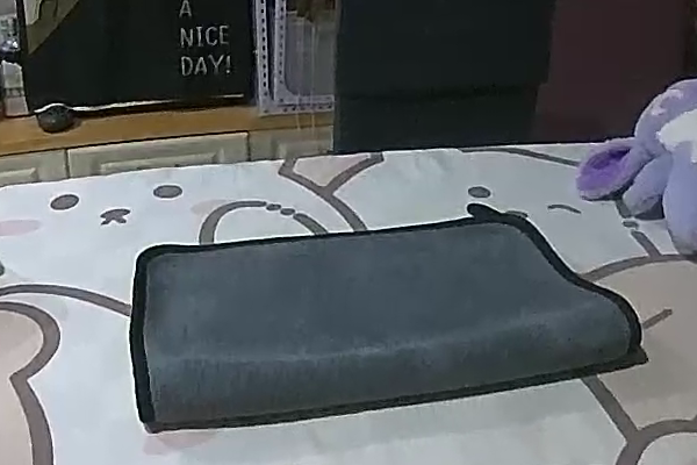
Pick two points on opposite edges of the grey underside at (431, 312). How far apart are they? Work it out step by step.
True size ≈ 29.0 cm
Edges: (143, 343), (607, 294)
Size in the image = √((607 - 143)² + (343 - 294)²) = 467 px
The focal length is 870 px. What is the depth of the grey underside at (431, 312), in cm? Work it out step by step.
Depth = focal length × true size / size in the image = 870 × 29.0 / 467 = 54.0 cm
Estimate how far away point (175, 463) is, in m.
0.441
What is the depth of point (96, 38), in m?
2.094
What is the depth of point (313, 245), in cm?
61.8
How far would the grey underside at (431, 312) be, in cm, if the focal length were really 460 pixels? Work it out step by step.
Depth = focal length × true size / size in the image = 460 × 29.0 / 467 = 28.6 cm
